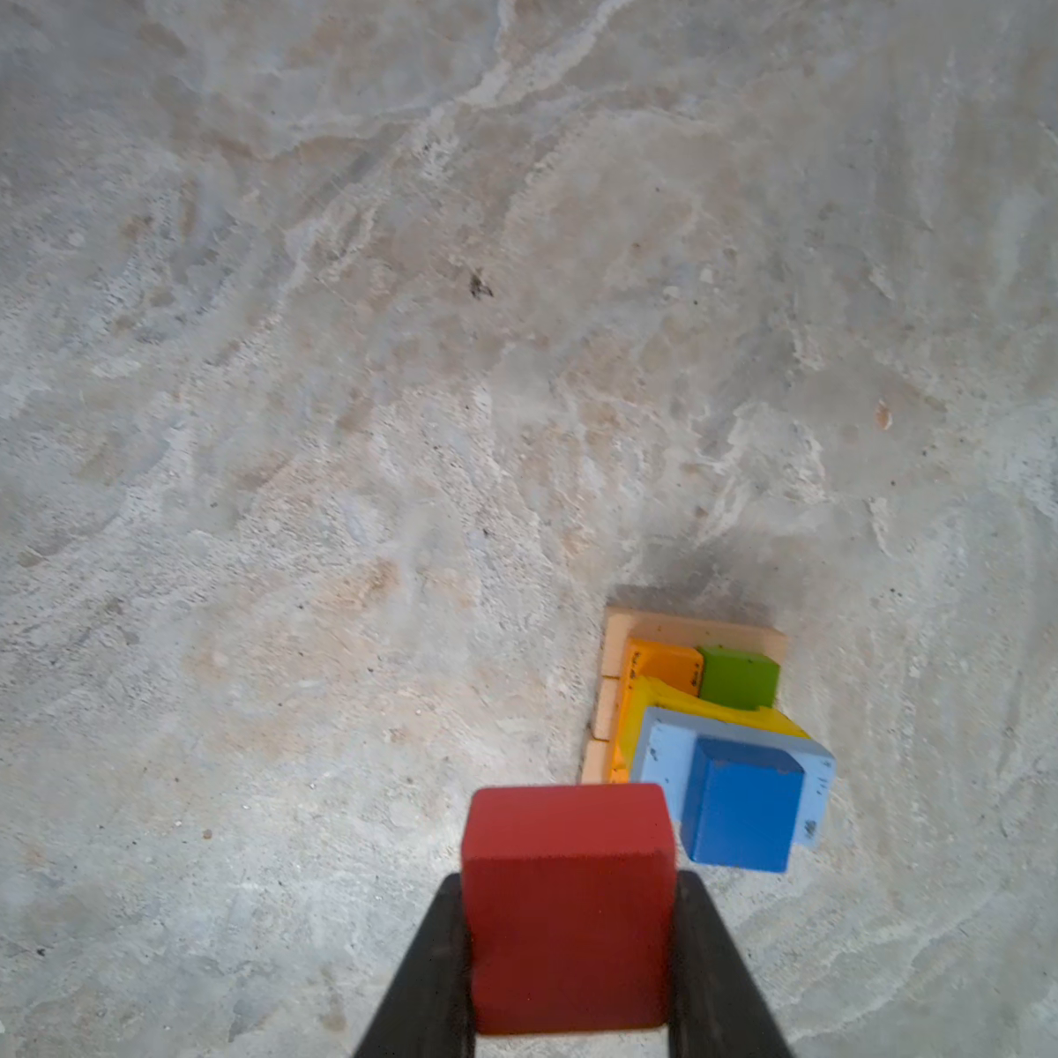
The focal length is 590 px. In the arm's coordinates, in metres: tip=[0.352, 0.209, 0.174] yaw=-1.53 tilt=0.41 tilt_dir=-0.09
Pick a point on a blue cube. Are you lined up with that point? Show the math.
Blue cube: pixel (742, 780)
Going straight down, the gripper lands at: (567, 911)
Error right in the picture ≈ 0.054 m
Error up in the picture ≈ -0.009 m (as if seen from straight overhead; perspective puts the point's pixel above the landing spot)
Picture right, in the arm's axes = (cos(yaw), sin(yaw)) = (cos(-1.53), sin(-1.53)) = (0.041, -0.999)
Picture up, in the arm's axes = (-sin(yaw), cos(yaw)) = (0.999, 0.041)
Move = error right · picture right + error up · picture up = 0.054 · (0.041, -0.999) + (-0.009) · (0.999, 0.041) = (-0.007, -0.054) m
New position = tip + move = (0.352, 0.209) + (-0.007, -0.054) = (0.345, 0.155) m
Distance to move = √((-0.007)² + (-0.054)²) = 0.054 m
Lined up (within 0.02 m)? 0.054 ≥ 0.02, so no
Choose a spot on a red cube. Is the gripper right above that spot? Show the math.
Red cube: pixel (566, 850)
Going straight down, the gripper lands at: (567, 911)
Error right in the picture ≈ 0.000 m
Error up in the picture ≈ 0.016 m
Picture right, in the arm's axes = (cos(yaw), sin(yaw)) = (cos(-1.53), sin(-1.53)) = (0.041, -0.999)
Picture up, in the arm's axes = (-sin(yaw), cos(yaw)) = (0.999, 0.041)
Move = error right · picture right + error up · picture up = 0.000 · (0.041, -0.999) + 0.016 · (0.999, 0.041) = (0.016, 0.001) m
New position = tip + move = (0.352, 0.209) + (0.016, 0.001) = (0.368, 0.210) m
Distance to move = √(0.016² + 0.001²) = 0.016 m
Lined up (within 0.02 m)? 0.016 < 0.02, so yes
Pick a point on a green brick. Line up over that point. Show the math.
Green brick: pixel (737, 681)
Going straight down, the gripper lands at: (567, 911)
Error right in the picture ≈ 0.072 m
Error up in the picture ≈ 0.002 m
Picture right, in the arm's axes = (cos(yaw), sin(yaw)) = (cos(-1.53), sin(-1.53)) = (0.041, -0.999)
Picture up, in the arm's axes = (-sin(yaw), cos(yaw)) = (0.999, 0.041)
Move = error right · picture right + error up · picture up = 0.072 · (0.041, -0.999) + 0.002 · (0.999, 0.041) = (0.005, -0.072) m
New position = tip + move = (0.352, 0.209) + (0.005, -0.072) = (0.357, 0.137) m
Distance to move = √(0.005² + (-0.072)²) = 0.072 m
Lined up before the move (within 0.02 m)? 0.072 ≥ 0.02, so no
